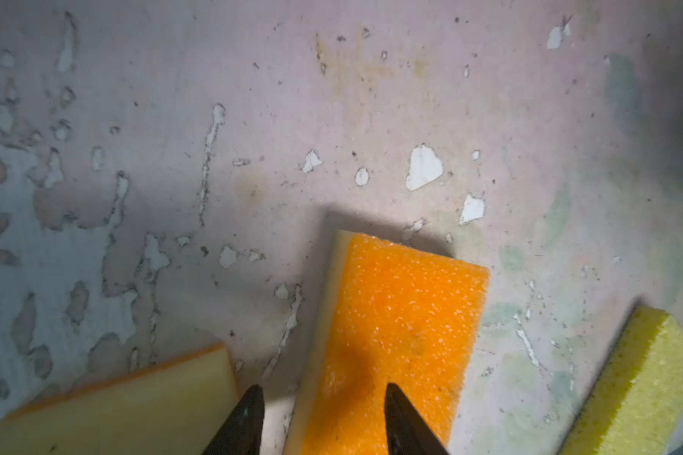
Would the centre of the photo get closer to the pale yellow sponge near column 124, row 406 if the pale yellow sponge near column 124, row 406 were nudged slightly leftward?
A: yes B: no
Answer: B: no
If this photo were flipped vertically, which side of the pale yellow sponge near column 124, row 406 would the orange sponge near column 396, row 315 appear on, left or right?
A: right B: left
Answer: A: right
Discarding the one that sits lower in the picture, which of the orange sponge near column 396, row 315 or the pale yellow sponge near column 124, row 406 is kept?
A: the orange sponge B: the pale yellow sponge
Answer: A: the orange sponge
